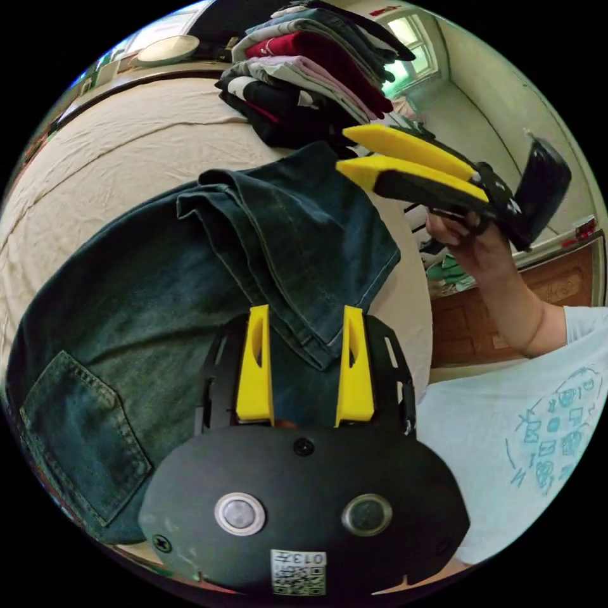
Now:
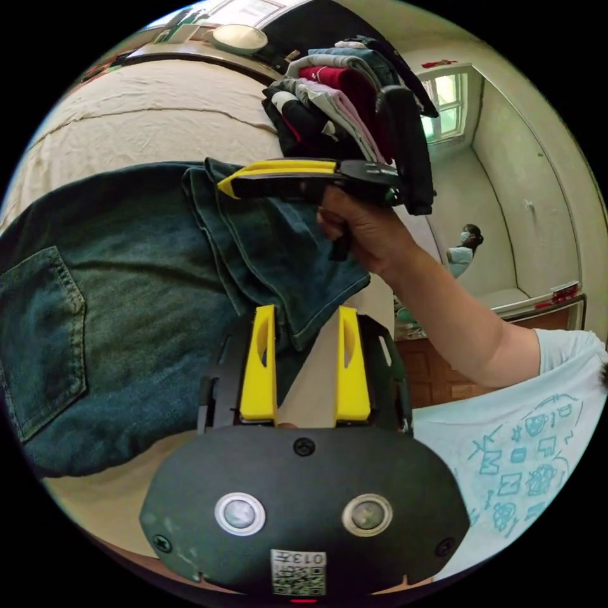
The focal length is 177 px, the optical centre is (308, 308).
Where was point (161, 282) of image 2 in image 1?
[182, 346]
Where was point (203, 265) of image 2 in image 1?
[219, 309]
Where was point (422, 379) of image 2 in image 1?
[463, 334]
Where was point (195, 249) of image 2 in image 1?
[204, 295]
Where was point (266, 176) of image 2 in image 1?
moved
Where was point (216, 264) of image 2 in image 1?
[232, 304]
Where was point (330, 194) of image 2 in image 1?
moved
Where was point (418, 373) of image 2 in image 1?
[458, 329]
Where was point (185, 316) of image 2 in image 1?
hidden
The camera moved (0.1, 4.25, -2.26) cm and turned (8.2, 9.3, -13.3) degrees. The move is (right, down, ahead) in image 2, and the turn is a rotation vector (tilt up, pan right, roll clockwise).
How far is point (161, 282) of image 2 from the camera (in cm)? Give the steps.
In image 1: (182, 346)
Lens distortion: too large to triangulate
Depth by eye ≈ 12.0 cm
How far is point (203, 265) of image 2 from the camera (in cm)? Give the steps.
In image 1: (219, 309)
Lens distortion: too large to triangulate
Depth by eye ≈ 15.2 cm
